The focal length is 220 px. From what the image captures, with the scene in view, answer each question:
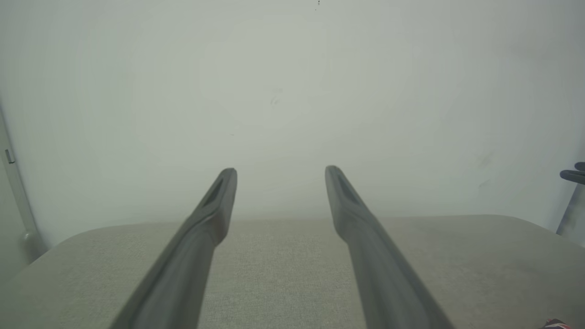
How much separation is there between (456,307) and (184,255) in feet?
1.229

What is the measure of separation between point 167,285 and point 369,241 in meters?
0.057

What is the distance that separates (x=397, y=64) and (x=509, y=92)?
0.406m

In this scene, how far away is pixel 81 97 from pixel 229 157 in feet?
1.247

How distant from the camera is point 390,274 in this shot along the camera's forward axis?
0.187ft

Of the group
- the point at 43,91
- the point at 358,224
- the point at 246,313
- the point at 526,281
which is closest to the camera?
the point at 358,224

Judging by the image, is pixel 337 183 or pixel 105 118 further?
pixel 105 118

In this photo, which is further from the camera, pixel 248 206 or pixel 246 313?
pixel 248 206

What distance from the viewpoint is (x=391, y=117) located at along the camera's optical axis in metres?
0.641

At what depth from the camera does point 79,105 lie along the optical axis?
524 mm

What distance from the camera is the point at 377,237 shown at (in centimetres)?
6.6

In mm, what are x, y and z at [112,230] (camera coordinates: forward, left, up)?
(450, 370, -152)

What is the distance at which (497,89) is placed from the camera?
0.664 m

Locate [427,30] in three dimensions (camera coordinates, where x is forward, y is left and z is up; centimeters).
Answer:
(58.9, -36.2, 33.8)

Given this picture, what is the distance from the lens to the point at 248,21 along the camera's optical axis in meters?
0.526

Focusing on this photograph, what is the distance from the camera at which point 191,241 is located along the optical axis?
2.70 inches

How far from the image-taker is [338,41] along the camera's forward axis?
566 mm

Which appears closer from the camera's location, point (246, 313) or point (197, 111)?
point (246, 313)

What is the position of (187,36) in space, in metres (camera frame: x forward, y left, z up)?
(0.517, 0.245, 0.280)

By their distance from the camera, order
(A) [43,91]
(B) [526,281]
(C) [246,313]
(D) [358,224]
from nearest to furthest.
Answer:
1. (D) [358,224]
2. (C) [246,313]
3. (B) [526,281]
4. (A) [43,91]

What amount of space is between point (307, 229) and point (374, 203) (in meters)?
0.342

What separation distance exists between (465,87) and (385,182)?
1.201ft

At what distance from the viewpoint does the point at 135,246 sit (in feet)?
1.250
